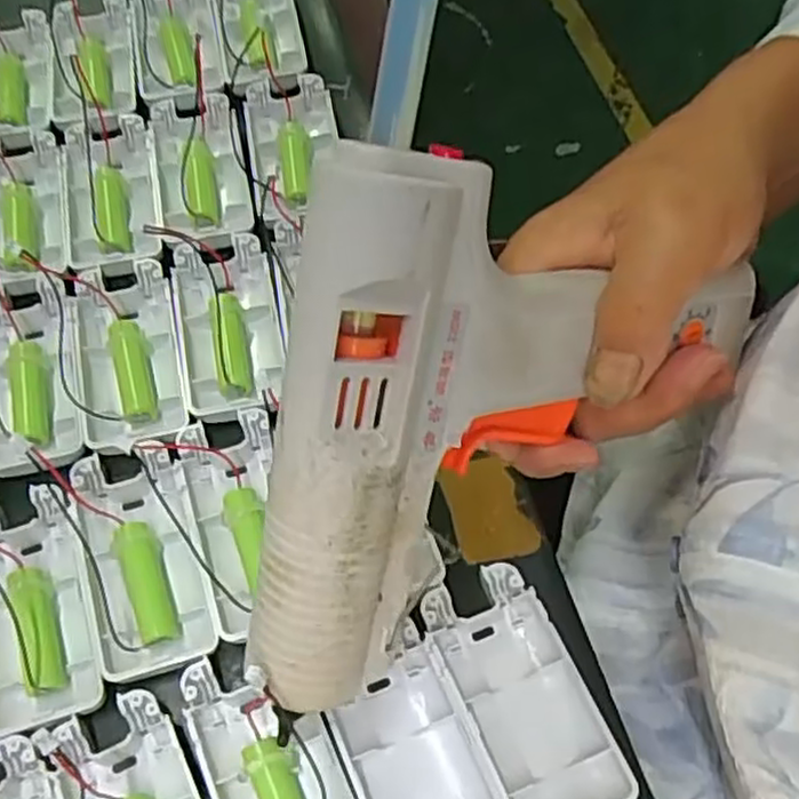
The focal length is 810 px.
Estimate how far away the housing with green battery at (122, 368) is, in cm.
36.5
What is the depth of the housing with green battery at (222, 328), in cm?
36.8
